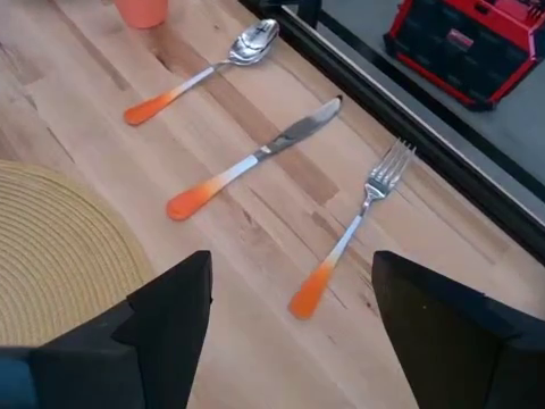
Q1. At what distance from the camera does the fork seen at 328,265 appear?
A1. ~33.6 cm

Q2. So is the spot at pixel 102,44 further from the camera than 61 cm, would you say?
A2. no

Q3. How far are the spot at pixel 323,170 and the fork seen at 328,265 from each other?
A3. ~9.8 cm

Q4. Distance of the spot at pixel 128,65 from the lens?
A4. ~40.5 cm

Q5. What's the distance to the spot at pixel 49,377 from the camera position?
A5. ~3.6 cm

Q6. nearer the camera? the spot at pixel 14,263 or the spot at pixel 234,153
A6. the spot at pixel 14,263

